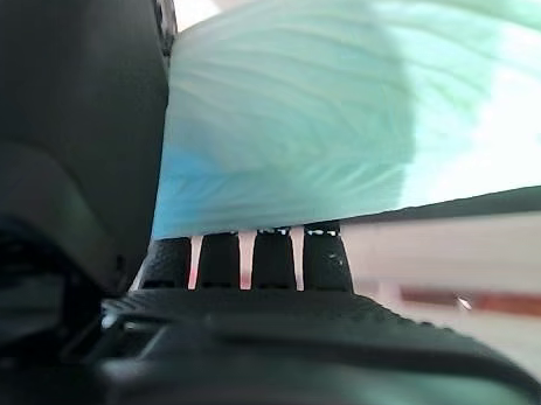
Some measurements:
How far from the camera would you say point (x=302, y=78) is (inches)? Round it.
Its depth is about 4in.
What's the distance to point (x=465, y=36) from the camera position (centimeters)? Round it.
The depth is 9cm.
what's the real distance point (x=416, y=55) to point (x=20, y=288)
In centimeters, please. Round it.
Around 10cm.
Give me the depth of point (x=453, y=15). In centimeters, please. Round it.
The camera is 9cm from point (x=453, y=15).
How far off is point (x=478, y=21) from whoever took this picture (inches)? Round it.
About 3in.
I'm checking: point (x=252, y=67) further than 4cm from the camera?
Yes.
